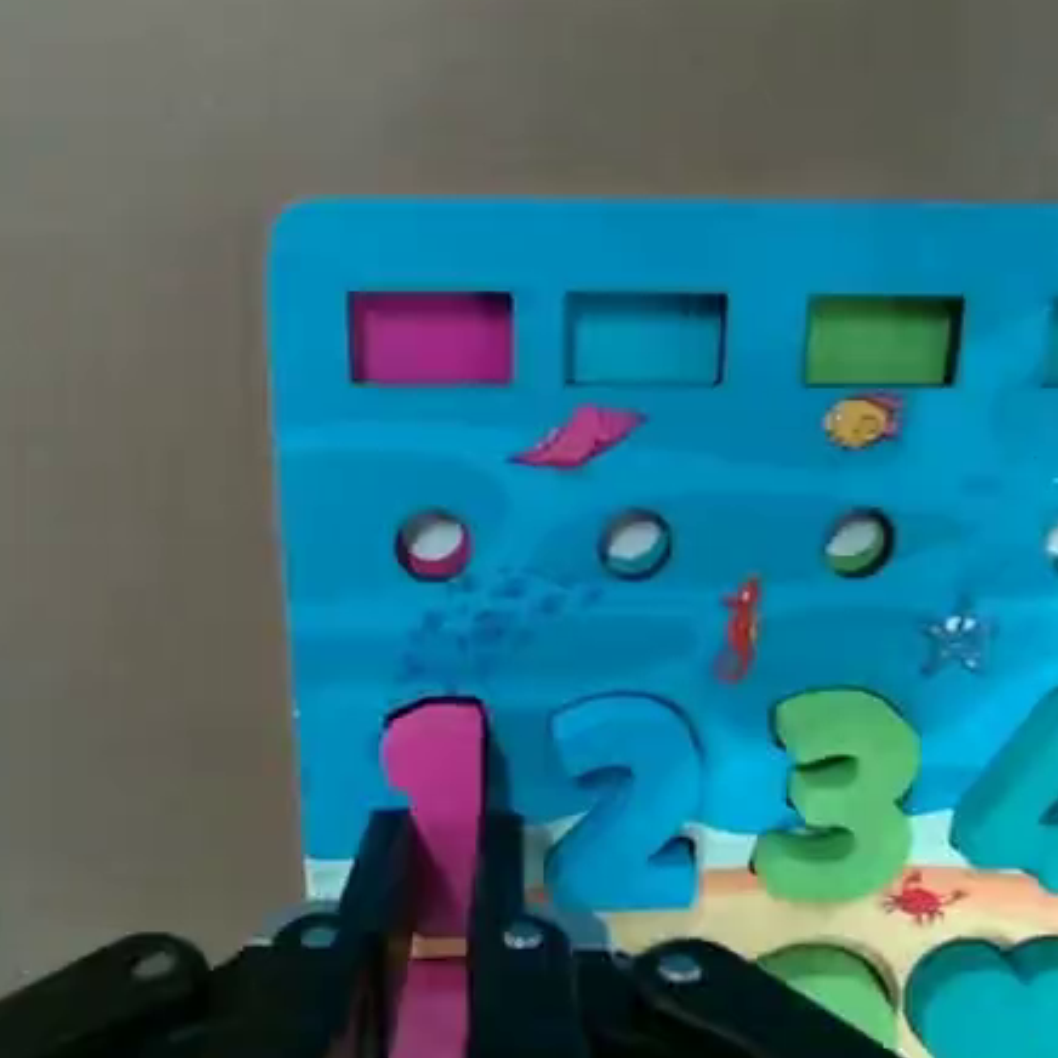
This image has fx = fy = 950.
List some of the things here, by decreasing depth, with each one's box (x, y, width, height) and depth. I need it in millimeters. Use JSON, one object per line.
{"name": "blue number two", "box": [546, 694, 155, 216], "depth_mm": 167}
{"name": "green number three", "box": [752, 689, 168, 214], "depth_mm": 163}

